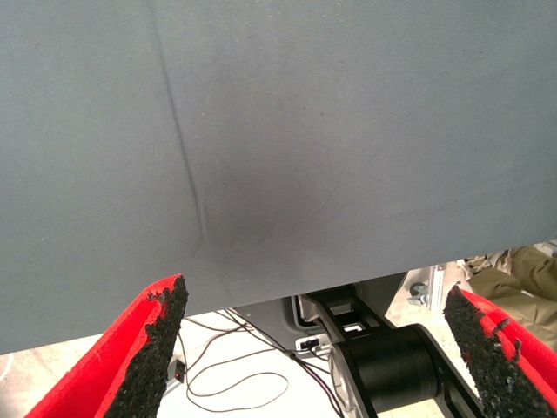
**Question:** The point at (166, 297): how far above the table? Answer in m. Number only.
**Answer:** 0.185

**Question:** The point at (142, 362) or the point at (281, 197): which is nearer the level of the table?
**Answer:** point at (281, 197)

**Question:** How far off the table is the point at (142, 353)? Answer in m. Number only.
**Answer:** 0.200

